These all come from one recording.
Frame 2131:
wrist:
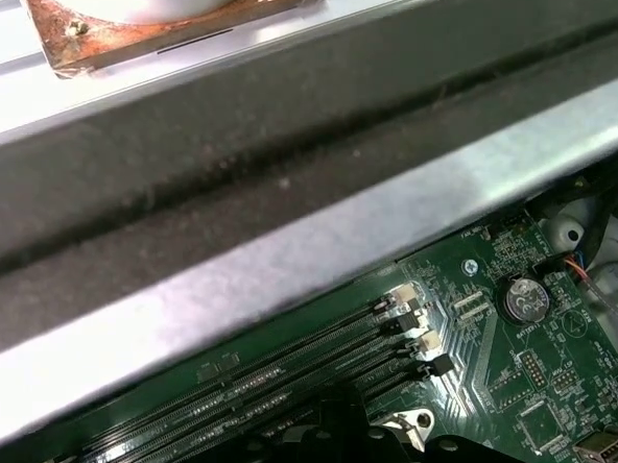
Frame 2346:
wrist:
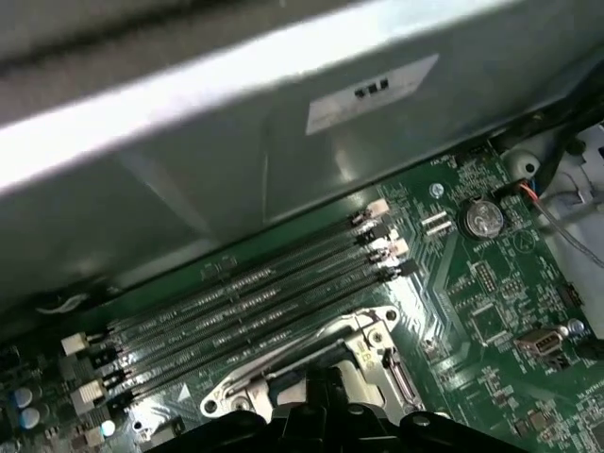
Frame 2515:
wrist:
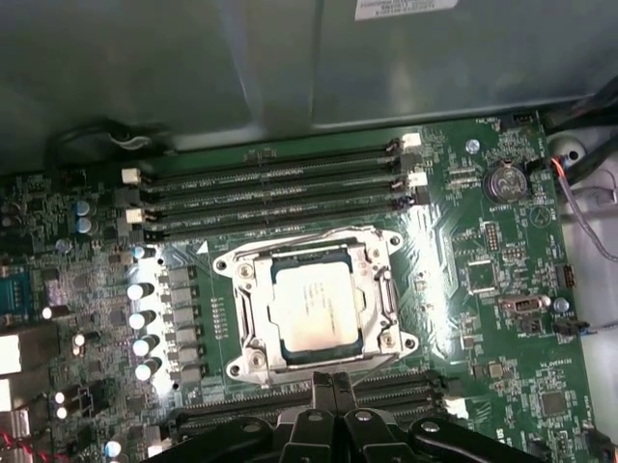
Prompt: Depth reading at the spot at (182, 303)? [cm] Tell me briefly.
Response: 19.9 centimeters or so.

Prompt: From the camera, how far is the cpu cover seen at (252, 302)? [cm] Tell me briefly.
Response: Roughly 19.8 centimeters.

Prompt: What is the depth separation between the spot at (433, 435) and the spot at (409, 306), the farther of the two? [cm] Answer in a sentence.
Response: I'd say 10.8 centimeters.

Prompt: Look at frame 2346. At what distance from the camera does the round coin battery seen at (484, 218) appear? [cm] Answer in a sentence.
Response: That's 19.2 centimeters.

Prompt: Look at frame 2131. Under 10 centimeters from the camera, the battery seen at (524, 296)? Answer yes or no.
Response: no

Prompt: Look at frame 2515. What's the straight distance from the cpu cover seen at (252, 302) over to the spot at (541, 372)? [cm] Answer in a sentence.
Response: I'd say 16.3 centimeters.

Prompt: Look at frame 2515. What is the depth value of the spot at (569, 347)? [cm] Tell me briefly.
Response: Around 21.0 centimeters.

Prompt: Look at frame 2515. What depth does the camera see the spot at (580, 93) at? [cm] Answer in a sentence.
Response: The depth is 20.6 centimeters.

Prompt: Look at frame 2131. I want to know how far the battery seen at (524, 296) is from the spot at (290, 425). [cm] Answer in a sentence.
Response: It comes to 11.5 centimeters.

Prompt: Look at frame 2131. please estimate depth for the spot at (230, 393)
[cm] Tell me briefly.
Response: Somewhere near 16.3 centimeters.

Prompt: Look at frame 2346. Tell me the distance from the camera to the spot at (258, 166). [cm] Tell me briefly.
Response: Depth: 9.7 centimeters.

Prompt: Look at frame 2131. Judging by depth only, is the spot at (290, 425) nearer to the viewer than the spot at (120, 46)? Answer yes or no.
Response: yes

